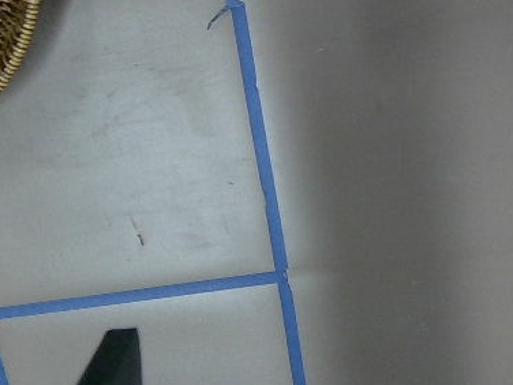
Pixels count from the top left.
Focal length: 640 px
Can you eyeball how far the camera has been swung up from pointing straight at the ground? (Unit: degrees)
21
